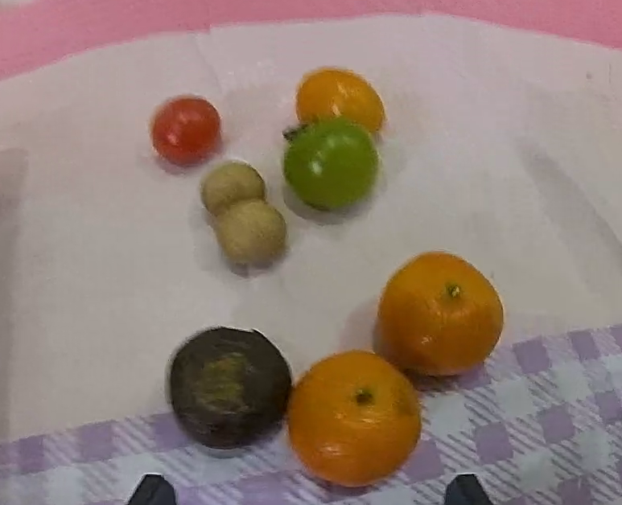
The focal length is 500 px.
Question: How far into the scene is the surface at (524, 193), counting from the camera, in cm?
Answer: Around 21.6 cm

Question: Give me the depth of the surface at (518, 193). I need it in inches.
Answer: Around 8.5 in

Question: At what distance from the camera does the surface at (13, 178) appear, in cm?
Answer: Around 21.7 cm

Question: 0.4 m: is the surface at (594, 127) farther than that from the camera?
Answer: No

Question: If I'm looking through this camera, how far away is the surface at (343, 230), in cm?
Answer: Around 19.6 cm

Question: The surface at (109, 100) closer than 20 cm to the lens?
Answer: No

